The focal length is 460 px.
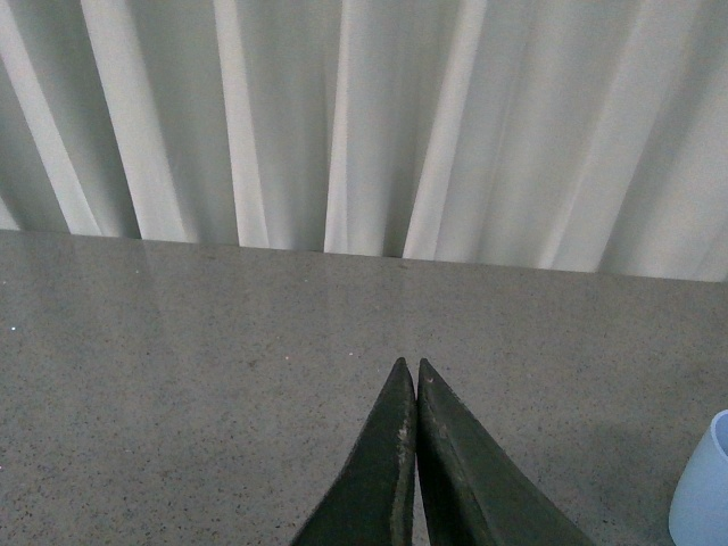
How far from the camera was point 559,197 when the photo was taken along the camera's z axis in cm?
60.6

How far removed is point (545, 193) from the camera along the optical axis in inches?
23.86

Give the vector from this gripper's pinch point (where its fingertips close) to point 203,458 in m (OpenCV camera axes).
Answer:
(-0.143, 0.129, 0.276)

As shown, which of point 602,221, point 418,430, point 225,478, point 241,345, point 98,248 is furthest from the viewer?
point 98,248

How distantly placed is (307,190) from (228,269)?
158 mm

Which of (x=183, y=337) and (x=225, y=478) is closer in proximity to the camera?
(x=225, y=478)

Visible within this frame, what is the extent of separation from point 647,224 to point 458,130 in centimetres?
30.2

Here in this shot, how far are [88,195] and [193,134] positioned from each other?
0.654 feet

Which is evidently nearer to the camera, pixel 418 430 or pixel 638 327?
pixel 418 430

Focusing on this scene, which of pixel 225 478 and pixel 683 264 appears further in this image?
pixel 683 264

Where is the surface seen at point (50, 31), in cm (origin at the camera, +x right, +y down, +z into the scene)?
(-38.3, -30.4, 55.2)

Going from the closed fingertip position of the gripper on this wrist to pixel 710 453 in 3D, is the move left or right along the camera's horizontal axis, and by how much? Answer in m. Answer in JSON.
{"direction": "right", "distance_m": 0.216}

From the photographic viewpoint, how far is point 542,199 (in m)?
0.61

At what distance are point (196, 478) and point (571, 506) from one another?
0.980ft

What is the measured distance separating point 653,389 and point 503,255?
0.887ft

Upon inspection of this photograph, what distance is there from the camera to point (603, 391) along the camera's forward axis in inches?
18.05

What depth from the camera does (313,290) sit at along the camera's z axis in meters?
0.60

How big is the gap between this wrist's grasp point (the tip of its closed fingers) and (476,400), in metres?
0.37

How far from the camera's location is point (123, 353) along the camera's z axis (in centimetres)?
48.5

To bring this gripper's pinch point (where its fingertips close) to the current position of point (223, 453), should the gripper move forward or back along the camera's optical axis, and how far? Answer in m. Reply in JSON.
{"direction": "forward", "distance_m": 0.282}

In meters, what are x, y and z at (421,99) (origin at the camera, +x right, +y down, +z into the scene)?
(0.071, -0.222, 0.557)

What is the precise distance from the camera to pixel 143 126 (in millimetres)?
578

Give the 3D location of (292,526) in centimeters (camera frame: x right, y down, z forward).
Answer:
(-5.2, 18.2, 33.2)

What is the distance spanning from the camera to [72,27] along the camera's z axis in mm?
559

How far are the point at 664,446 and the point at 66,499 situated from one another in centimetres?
50.2

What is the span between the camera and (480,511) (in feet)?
0.20

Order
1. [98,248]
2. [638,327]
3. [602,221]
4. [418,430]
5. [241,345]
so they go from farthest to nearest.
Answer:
[98,248] → [602,221] → [638,327] → [241,345] → [418,430]
